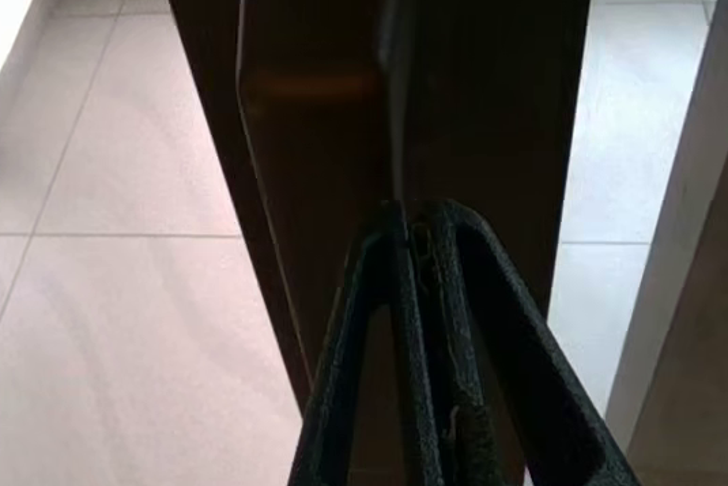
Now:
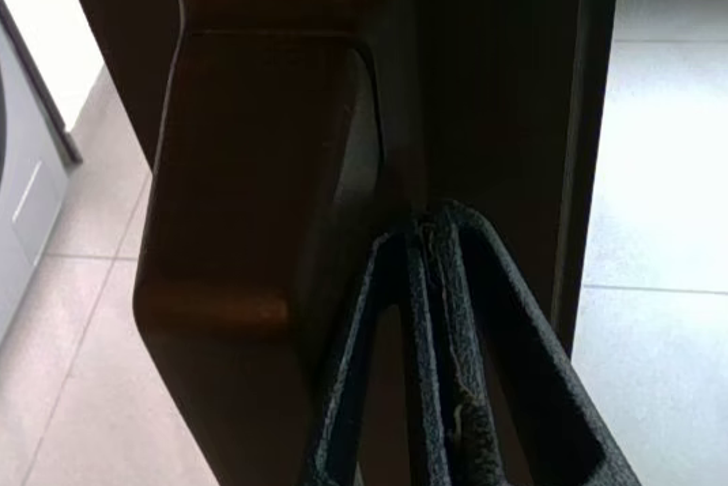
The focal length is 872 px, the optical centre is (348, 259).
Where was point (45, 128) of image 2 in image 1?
out of view
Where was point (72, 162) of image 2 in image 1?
out of view
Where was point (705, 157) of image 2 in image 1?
[606, 115]
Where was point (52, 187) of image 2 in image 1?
out of view
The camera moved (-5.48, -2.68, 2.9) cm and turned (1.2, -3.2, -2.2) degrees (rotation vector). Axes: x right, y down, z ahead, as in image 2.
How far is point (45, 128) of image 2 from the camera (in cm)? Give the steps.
In image 1: out of view, so can't triangulate
Depth ≈ 144.4 cm
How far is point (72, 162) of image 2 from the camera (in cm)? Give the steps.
In image 1: out of view, so can't triangulate
Depth ≈ 157.8 cm
